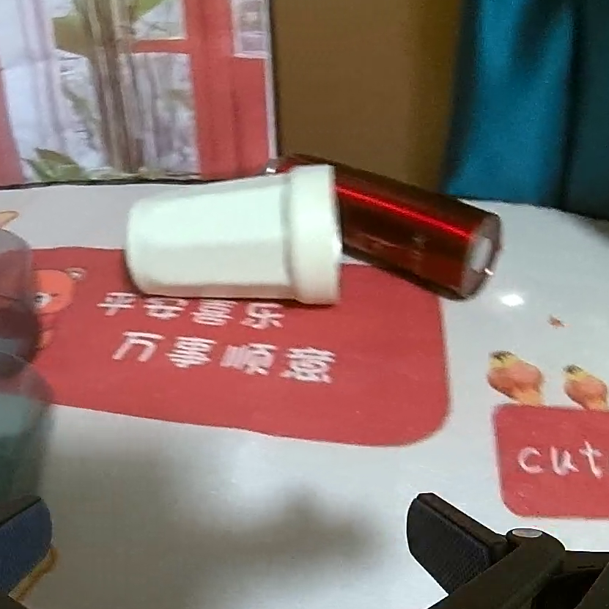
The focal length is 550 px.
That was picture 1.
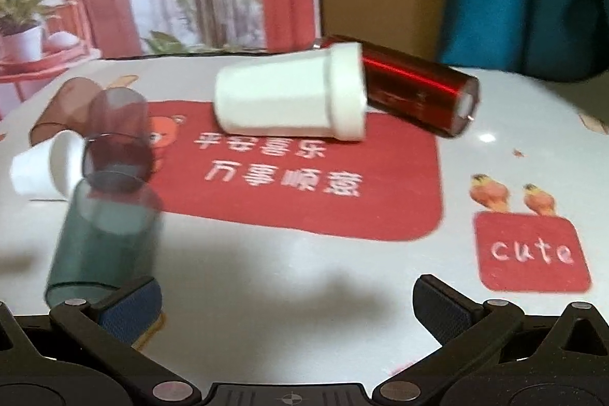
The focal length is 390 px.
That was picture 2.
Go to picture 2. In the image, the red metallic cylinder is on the right.
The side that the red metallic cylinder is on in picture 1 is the right.
